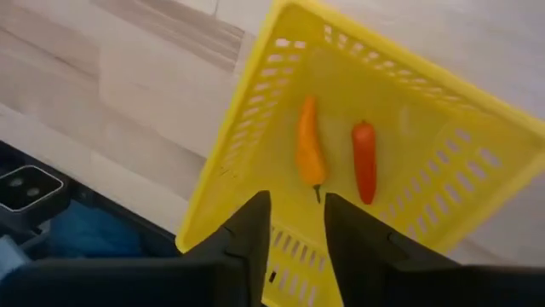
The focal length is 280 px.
After a vertical cut through the gripper's center, which piece, left or right, should I keep to get rid of the red pepper located at column 364, row 160?
[1] left
[2] right
[1]
If arms enter from the left and right edges of the photo and the nearer arm always does the grasp, should the right arm take the red pepper located at column 364, row 160?
[1] no
[2] yes
[2]
